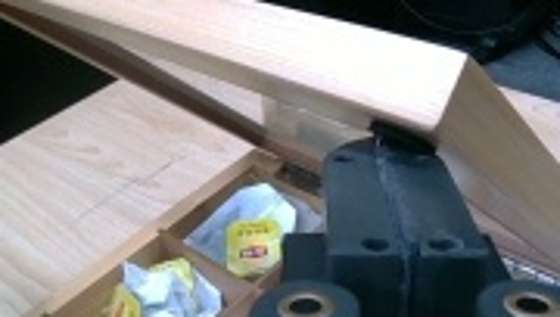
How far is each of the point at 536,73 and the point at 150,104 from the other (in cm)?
138.7

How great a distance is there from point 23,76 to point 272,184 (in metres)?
0.905

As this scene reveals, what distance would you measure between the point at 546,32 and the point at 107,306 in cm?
183.5

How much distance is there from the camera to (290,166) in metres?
0.386

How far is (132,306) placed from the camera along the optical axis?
0.329 meters

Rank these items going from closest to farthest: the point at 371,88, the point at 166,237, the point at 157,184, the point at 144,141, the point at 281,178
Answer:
the point at 371,88, the point at 166,237, the point at 281,178, the point at 157,184, the point at 144,141

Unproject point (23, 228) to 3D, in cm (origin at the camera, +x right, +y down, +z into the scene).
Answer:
(-18.6, 5.1, 50.6)

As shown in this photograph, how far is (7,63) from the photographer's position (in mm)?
1134

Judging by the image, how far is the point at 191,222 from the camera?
36.8cm

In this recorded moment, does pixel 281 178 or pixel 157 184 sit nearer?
pixel 281 178

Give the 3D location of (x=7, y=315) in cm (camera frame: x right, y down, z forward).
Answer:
(-16.9, 9.8, 43.4)

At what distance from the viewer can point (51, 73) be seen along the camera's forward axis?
1.204m

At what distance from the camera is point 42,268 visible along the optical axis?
1.522 ft

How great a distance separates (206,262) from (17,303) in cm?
17.2

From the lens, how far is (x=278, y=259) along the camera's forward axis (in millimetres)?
347

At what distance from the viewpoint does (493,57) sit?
5.981 ft

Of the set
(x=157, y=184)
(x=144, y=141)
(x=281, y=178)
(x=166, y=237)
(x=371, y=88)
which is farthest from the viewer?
(x=144, y=141)

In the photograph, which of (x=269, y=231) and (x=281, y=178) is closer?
(x=269, y=231)

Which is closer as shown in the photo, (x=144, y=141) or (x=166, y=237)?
(x=166, y=237)

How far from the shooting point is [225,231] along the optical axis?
1.188 feet

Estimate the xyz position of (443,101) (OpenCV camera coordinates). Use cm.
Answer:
(2.1, -0.8, 8.7)

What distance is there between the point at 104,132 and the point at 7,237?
0.131m
